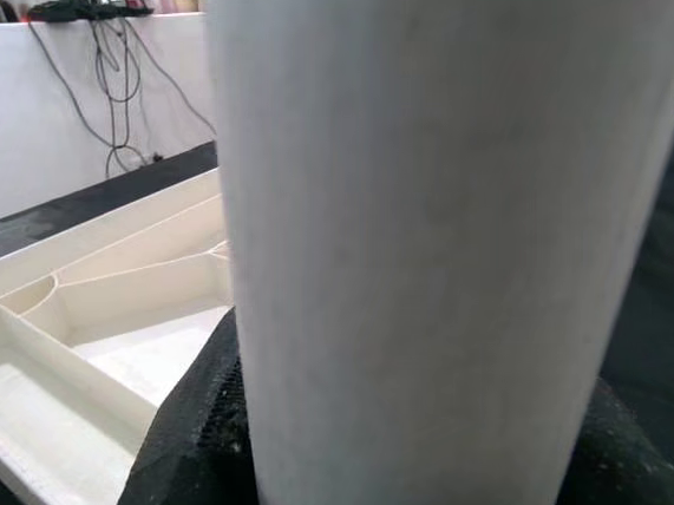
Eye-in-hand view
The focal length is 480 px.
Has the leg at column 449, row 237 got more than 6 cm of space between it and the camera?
no
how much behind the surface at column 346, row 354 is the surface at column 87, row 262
25.4 cm
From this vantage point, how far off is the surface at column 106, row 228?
33.1 cm
